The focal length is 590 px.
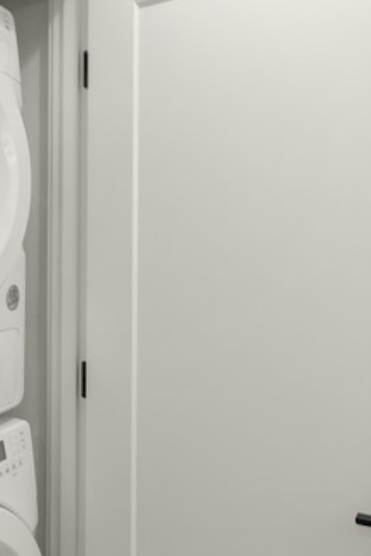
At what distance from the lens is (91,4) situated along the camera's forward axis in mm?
1347

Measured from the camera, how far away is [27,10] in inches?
58.4

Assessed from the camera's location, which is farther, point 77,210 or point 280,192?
point 77,210

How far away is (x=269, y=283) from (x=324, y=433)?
11.5 inches

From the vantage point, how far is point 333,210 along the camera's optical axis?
113cm

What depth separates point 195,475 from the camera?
125cm

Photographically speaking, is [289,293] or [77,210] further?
[77,210]

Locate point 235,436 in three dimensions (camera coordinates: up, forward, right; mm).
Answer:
(-313, 1213, 95)

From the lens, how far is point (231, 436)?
3.99 ft

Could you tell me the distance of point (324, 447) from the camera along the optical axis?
114 centimetres

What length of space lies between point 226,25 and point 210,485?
93 centimetres

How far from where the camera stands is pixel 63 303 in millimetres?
1417

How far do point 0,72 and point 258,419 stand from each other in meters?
0.86

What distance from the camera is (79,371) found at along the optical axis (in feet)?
4.59

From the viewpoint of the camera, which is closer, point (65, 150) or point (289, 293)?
point (289, 293)

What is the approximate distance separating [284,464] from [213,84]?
763 millimetres

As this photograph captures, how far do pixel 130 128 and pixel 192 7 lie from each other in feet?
0.91

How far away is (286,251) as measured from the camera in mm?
1167

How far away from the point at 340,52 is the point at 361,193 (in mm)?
264

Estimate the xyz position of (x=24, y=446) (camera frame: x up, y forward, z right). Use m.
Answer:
(-0.34, 1.20, -0.33)

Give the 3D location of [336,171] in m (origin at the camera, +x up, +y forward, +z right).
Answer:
(0.20, 1.13, 0.27)
